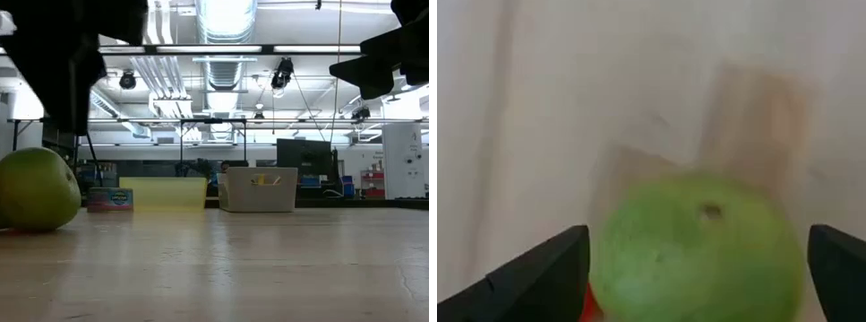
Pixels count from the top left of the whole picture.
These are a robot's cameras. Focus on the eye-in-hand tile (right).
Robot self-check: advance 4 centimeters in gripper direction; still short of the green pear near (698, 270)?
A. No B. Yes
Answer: A.
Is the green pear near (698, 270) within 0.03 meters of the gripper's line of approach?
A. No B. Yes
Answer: B.
